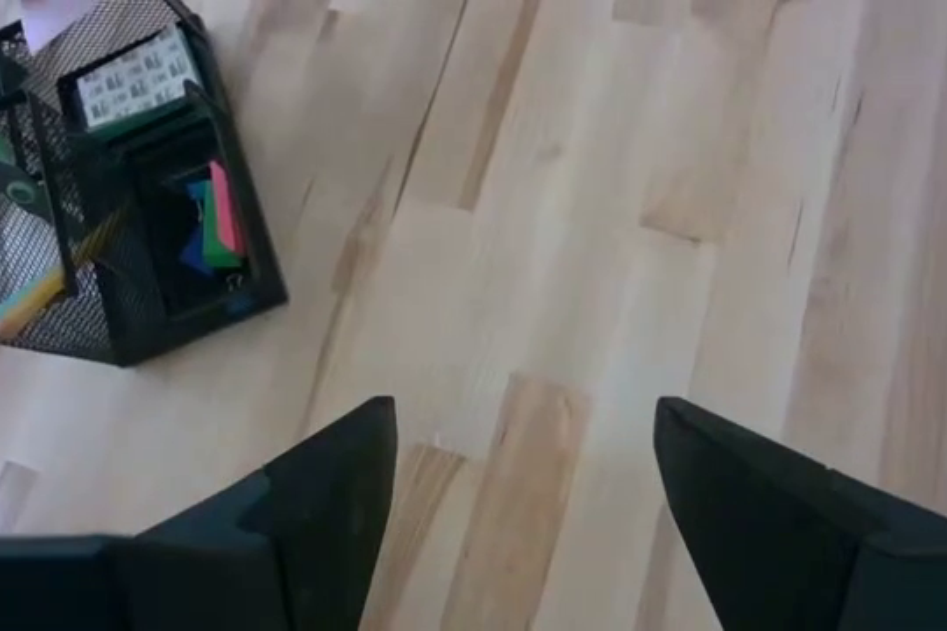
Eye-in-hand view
**Question:** Which side of the fingers is the green-white patterned block located at (134, 79) on, and how far over?
**Answer:** left by 0.233 metres

**Question:** Which side of the fingers is the pencil located at (32, 298) on, and how far over?
**Answer:** left by 0.202 metres

**Question:** How far ahead of the fingertips, along the gripper's axis, is the green-white patterned block located at (134, 79)?
**Answer:** 0.297 metres

**Question:** How far above or below the gripper's pointing line does the green-white patterned block located at (134, 79) sit in the in-hand camera?
**Answer:** up by 0.069 metres

**Question:** Camera distance of the pencil located at (32, 298)?
**Answer:** 0.244 metres

